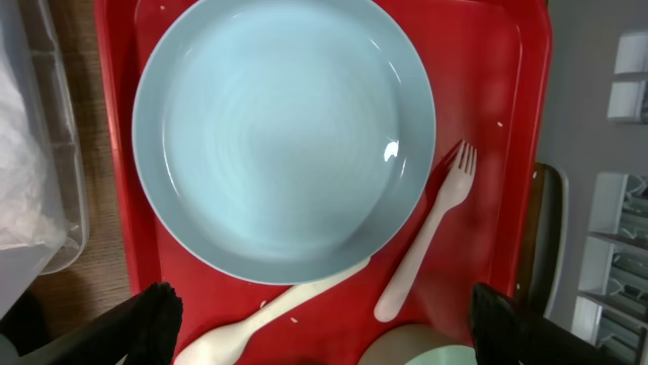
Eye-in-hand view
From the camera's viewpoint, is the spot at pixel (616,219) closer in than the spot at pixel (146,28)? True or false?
false

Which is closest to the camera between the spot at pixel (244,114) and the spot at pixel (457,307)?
spot at pixel (244,114)

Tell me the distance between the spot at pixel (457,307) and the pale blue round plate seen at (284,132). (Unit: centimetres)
22.2

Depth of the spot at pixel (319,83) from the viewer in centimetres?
21.1

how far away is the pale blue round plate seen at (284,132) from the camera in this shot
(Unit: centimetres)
21.1

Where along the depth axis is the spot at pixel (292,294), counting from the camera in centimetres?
23.6

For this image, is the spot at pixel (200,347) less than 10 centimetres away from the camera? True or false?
false

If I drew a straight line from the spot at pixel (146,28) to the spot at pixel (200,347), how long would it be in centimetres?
20.0

